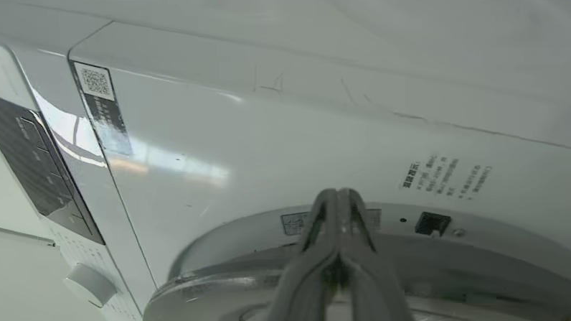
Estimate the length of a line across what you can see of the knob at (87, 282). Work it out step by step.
Actual size ≈ 5.1 cm
Endpoints: (72, 269), (108, 300)
Size in the image = √((108 − 72)² + (300 − 269)²) = 48 px
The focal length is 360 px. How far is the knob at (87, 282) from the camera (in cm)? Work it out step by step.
Depth = focal length × actual size ÷ size in the image = 360 × 5.1 ÷ 48 = 38.2 cm
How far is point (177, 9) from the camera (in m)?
0.271
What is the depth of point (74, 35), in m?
0.215
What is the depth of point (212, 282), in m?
0.242
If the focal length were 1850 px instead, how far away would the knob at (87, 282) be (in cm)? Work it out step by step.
Depth = focal length × actual size ÷ size in the image = 1850 × 5.1 ÷ 48 = 196.6 cm
